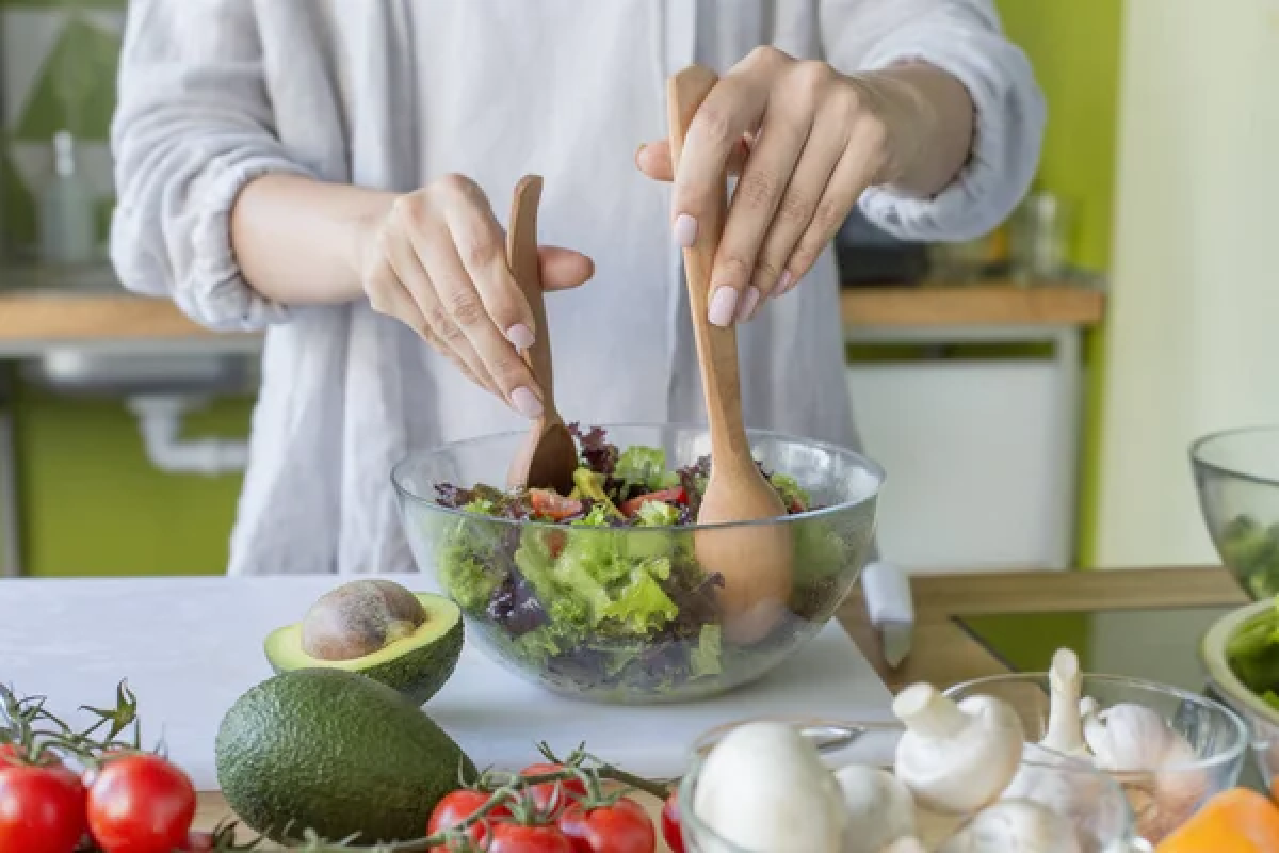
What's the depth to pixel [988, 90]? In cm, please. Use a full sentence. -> Measured from the camera, pixel [988, 90] is 143.4 centimetres away.
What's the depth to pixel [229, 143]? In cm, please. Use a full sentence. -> Measured from the camera, pixel [229, 143] is 148.3 centimetres away.
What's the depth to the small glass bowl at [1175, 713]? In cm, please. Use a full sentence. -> Measured from the camera, the small glass bowl at [1175, 713] is 90.2 centimetres away.
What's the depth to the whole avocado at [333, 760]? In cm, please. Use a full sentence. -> Measured from the camera, the whole avocado at [333, 760] is 93.3 centimetres away.
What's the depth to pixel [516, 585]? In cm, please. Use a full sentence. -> Measured from the camera, pixel [516, 585] is 111.4 centimetres away.
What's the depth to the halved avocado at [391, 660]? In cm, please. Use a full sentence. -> Measured from the camera, the halved avocado at [391, 660] is 108.2 centimetres away.
